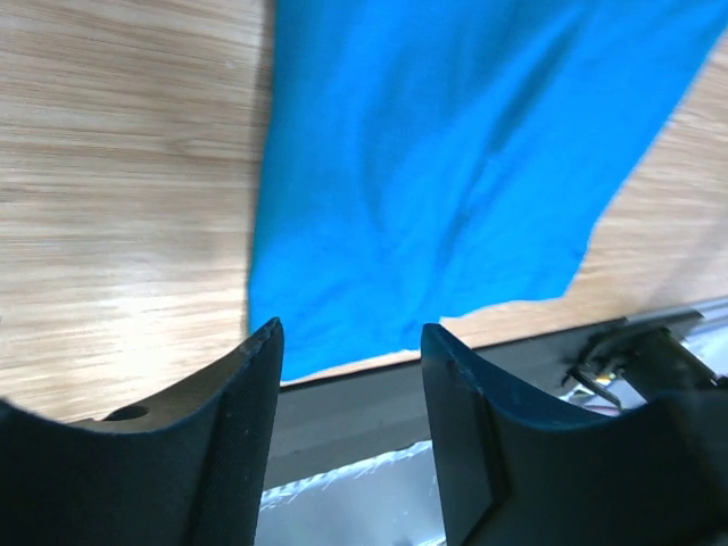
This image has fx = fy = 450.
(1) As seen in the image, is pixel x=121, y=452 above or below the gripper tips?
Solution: below
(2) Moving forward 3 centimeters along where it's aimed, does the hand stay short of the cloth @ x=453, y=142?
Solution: yep
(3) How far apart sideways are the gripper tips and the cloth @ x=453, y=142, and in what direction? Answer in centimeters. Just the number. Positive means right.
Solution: 3.7
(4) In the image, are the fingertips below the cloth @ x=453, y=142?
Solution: yep
